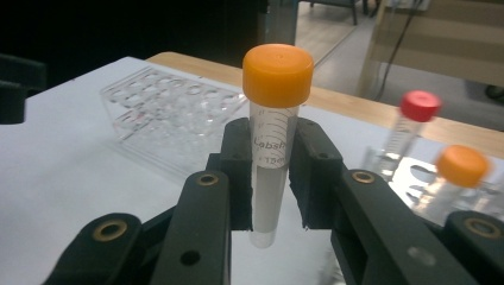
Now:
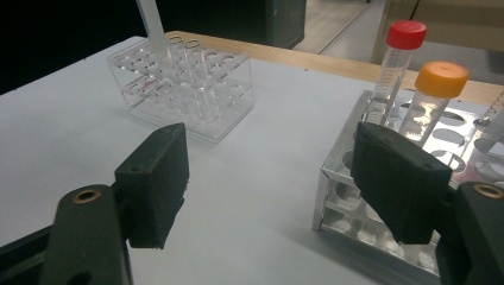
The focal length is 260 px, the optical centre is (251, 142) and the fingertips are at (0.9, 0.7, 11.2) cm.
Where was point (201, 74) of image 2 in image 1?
[201, 117]
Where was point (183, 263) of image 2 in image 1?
out of view
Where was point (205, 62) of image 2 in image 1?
[204, 102]
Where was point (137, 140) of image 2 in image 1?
[128, 179]
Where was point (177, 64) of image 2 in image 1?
[175, 103]
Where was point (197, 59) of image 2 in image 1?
[197, 98]
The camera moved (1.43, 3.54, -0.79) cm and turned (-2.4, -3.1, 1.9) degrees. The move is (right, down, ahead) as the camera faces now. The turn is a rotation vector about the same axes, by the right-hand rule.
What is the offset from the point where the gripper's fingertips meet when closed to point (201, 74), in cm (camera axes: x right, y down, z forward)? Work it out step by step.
In image 1: (201, 117)
Lens distortion: small
Without the rotation = (201, 117) rotated by (2.4, 3.1, -1.9) degrees = (214, 108)
Shift in y = 108 - 74 = 34 px
Pixels from centre = 108 - 142 = -34 px
Depth = (focal length * move down - pixels from centre * move ahead) / shift = (260 * 3.54 - (-34) * (-0.79)) / 34 = (920.4 - 26.86) / 34 = 893.54 / 34 = 26.3 cm
Right of the camera = (x - centre x) * depth / focal length = (201 - 251) * 26.3 / 260 = -5.1 cm
Down from the camera = (y - centre y) * depth / focal length = (74 - 142) * 26.3 / 260 = -6.9 cm
Offset = (right, down, depth) - fingertips = (-5.1, -6.9, 26.3) - (0.9, 0.7, 11.2) = (-6.0, -7.6, 15.1) cm
Is that point where the fingertips would close? no
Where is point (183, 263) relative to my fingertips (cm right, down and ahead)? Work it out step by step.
In image 1: out of view, so can't triangulate
Depth ~ 19.4 cm
Right of the camera = (x - centre x) * depth / focal length = (183 - 251) * 19.4 / 260 = -5.1 cm
Down from the camera = (y - centre y) * depth / focal length = (263 - 142) * 19.4 / 260 = 9.0 cm
Offset = (right, down, depth) - fingertips = (-5.1, 9.0, 19.4) - (0.9, 0.7, 11.2) = (-6.0, 8.3, 8.2) cm
Is that point where the fingertips would close? no
